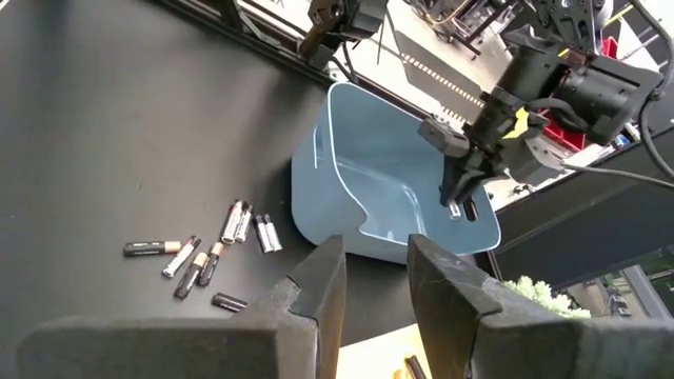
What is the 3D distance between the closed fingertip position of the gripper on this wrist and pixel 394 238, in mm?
406

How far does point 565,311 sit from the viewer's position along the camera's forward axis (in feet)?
1.435

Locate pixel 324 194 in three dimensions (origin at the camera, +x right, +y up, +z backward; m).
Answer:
(-0.017, -0.003, -0.360)

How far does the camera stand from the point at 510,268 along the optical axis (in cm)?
150.6

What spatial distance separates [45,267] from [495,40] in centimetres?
621.7

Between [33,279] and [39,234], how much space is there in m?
0.036

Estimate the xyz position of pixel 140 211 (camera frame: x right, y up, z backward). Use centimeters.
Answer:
(-18.6, -1.8, -31.5)

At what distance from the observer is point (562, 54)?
345 mm

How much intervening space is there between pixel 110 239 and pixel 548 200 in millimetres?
1772

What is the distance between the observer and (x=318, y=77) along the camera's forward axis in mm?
611

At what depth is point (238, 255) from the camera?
1.152 ft

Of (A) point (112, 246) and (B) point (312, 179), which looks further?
(B) point (312, 179)

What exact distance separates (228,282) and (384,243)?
0.176 m

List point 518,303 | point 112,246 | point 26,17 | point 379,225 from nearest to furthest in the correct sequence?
point 518,303, point 112,246, point 26,17, point 379,225

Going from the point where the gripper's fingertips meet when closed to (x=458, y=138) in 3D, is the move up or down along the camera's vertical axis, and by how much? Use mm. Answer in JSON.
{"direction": "up", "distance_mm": 77}

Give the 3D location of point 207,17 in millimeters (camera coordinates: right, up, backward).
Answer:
(-202, 264, -514)

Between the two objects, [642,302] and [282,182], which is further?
[642,302]

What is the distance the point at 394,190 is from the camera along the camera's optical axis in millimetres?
569

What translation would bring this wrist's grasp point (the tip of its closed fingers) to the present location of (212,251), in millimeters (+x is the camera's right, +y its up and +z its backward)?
(-136, -39, -222)

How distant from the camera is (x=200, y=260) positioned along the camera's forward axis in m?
0.317

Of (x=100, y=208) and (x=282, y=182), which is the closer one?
(x=100, y=208)

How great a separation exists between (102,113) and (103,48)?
0.309 ft

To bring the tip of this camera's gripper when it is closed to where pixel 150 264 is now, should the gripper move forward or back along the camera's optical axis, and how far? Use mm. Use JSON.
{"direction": "forward", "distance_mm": 188}

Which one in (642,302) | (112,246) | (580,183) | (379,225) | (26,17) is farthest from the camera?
(642,302)

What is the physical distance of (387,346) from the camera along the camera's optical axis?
15.57 inches

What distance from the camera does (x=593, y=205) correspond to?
1.264 meters

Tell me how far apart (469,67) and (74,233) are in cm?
506.8
